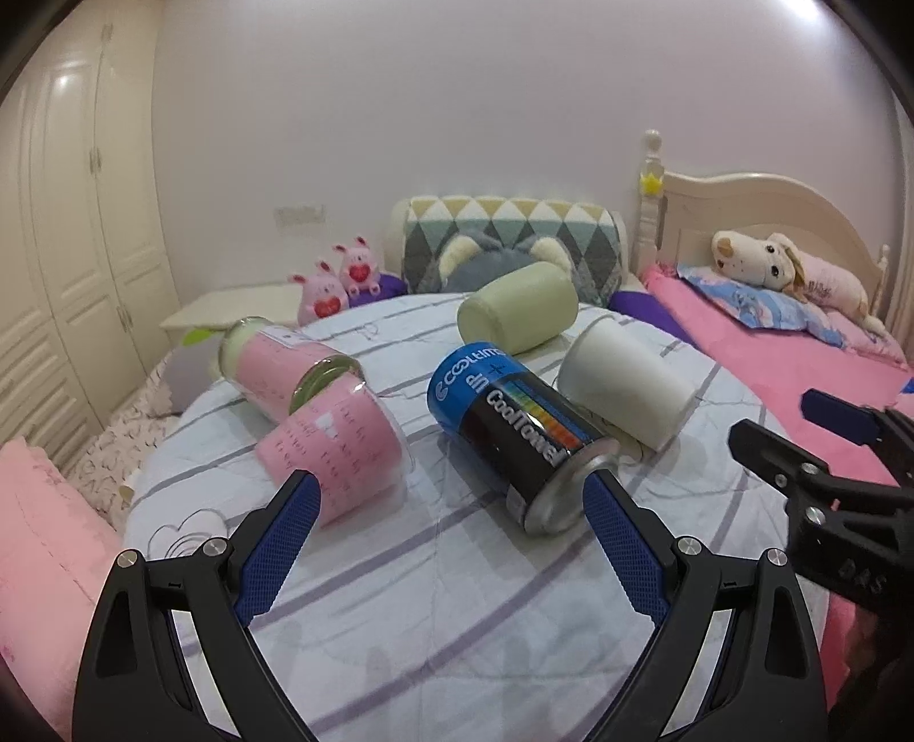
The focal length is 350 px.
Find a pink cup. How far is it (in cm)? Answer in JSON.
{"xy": [344, 439], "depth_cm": 16.2}
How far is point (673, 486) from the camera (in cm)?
18.2
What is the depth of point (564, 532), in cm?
16.8
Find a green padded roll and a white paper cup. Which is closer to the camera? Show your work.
Green padded roll: pixel (525, 307), depth ≈ 30.1 cm
White paper cup: pixel (607, 372), depth ≈ 21.2 cm
Depths: 21.2 < 30.1
Answer: white paper cup
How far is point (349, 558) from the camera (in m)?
0.157
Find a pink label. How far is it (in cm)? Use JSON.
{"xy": [271, 364], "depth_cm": 21.1}
